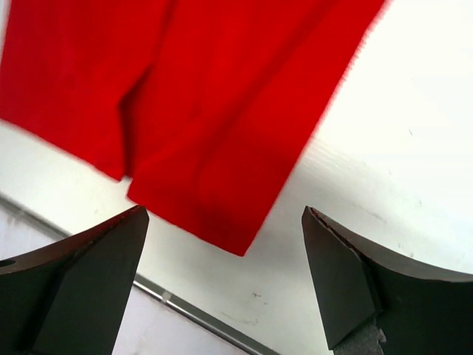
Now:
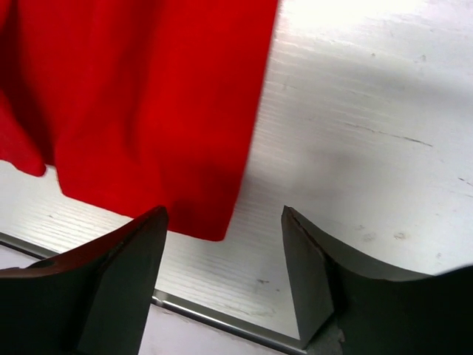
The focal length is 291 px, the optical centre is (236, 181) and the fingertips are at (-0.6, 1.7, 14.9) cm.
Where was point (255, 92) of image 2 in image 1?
[291, 163]
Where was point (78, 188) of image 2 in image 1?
[142, 195]
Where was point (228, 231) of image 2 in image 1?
[248, 250]
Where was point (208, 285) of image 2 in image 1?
[211, 292]
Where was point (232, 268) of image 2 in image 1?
[237, 281]
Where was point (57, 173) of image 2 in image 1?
[131, 182]
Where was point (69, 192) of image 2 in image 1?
[135, 197]
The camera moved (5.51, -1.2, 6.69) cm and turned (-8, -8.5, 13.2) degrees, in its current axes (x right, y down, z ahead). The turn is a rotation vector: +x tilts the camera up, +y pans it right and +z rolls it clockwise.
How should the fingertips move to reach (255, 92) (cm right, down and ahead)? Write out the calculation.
Same point in image 1: (291, 163)
Lens distortion: small
Without the rotation = (291, 163) rotated by (8, 8.5, -13.2) degrees = (328, 102)
Shift in x = 328 - 255 = 73 px
Pixels from centre = 328 - 236 = 92 px
Depth = (focal length × move right - pixels from centre × move ahead) / shift = (291 × 5.51 - 92 × 6.69) / 73 = (1603.41 - 615.48) / 73 = 987.93 / 73 = 13.5 cm
Right of the camera = (x - centre x) × depth / focal length = (255 - 236) × 13.5 / 291 = 0.9 cm
Down from the camera = (y - centre y) × depth / focal length = (92 - 181) × 13.5 / 291 = -4.1 cm
Offset = (right, down, depth) - fingertips = (0.9, -4.1, 13.5) - (-0.6, 1.7, 14.9) = (1.5, -5.8, -1.4) cm
Between the fingers? no
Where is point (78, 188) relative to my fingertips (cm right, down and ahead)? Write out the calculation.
Same point in image 1: (142, 195)
Lens distortion: small
Without the rotation = (142, 195) rotated by (8, 8.5, -13.2) degrees = (188, 170)
Shift in x = 188 - 78 = 110 px
Pixels from centre = 188 - 236 = -48 px
Depth = (focal length × move right - pixels from centre × move ahead) / shift = (291 × 5.51 - (-48) × 6.69) / 110 = (1603.41 - (-321.12)) / 110 = 1924.53 / 110 = 17.5 cm
Right of the camera = (x - centre x) × depth / focal length = (78 - 236) × 17.5 / 291 = -9.5 cm
Down from the camera = (y - centre y) × depth / focal length = (188 - 181) × 17.5 / 291 = 0.4 cm
Offset = (right, down, depth) - fingertips = (-9.5, 0.4, 17.5) - (-0.6, 1.7, 14.9) = (-8.9, -1.3, 2.6) cm
Between the fingers? no
